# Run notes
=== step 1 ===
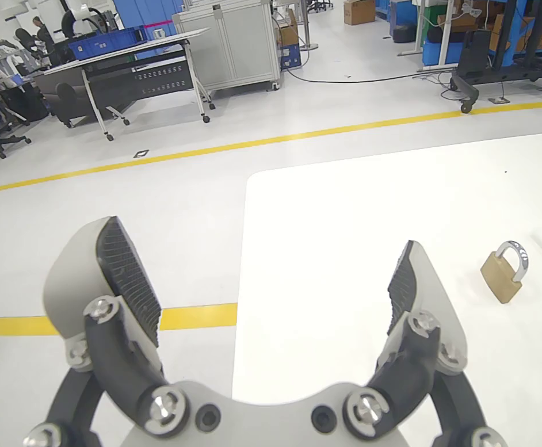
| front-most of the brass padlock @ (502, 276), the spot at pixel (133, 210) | The brass padlock @ (502, 276). |
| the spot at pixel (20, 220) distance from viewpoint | 1.91 m. |
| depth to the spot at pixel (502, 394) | 0.22 m. |
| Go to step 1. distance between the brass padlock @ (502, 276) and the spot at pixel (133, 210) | 1.82 m. |
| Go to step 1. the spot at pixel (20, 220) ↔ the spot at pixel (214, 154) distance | 1.50 m. |
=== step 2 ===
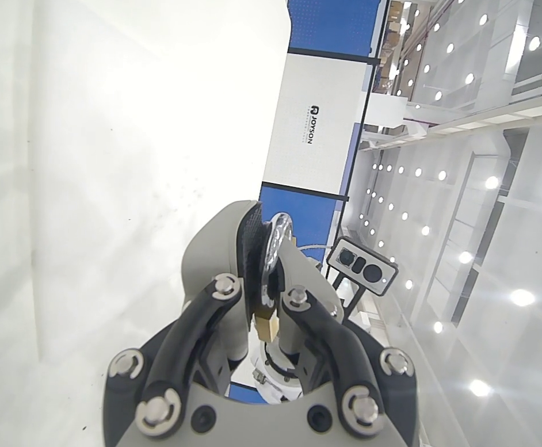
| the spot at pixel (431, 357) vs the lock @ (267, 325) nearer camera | The lock @ (267, 325). |
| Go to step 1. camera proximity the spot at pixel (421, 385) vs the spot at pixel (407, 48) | The spot at pixel (421, 385). |
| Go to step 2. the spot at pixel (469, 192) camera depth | 4.63 m. |
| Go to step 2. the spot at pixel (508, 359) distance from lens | 3.43 m. |
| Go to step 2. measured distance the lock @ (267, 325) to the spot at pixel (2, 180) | 0.14 m. |
